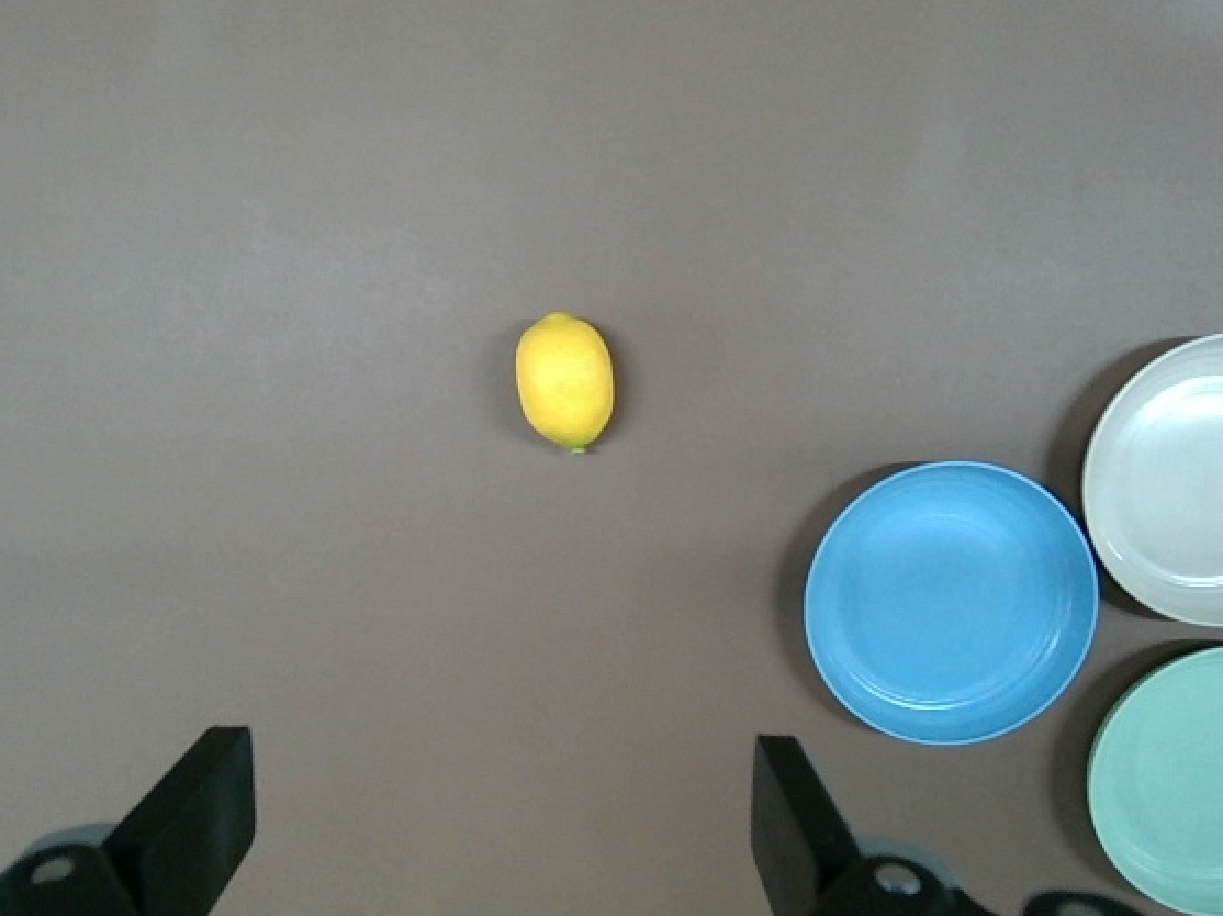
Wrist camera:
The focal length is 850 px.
Input: The lemon: how wide? Round it.
Output: 0.06 m
Input: please estimate depth for the lemon
Round it.
Output: 0.54 m
